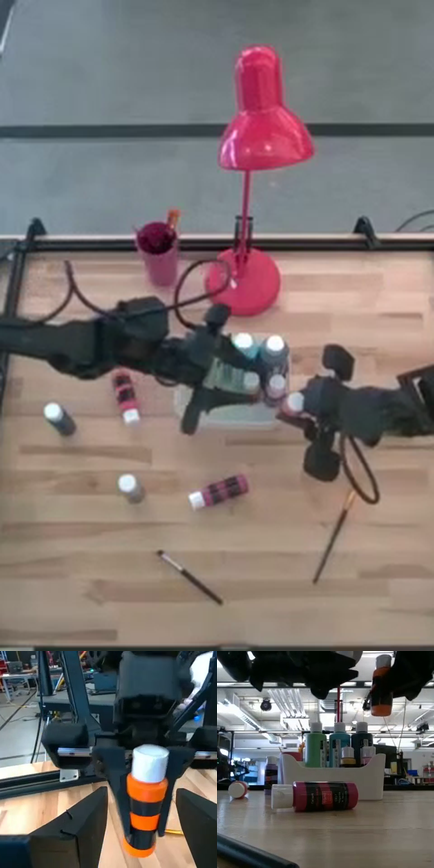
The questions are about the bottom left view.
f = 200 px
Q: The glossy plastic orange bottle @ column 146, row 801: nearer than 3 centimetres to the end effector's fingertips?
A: no
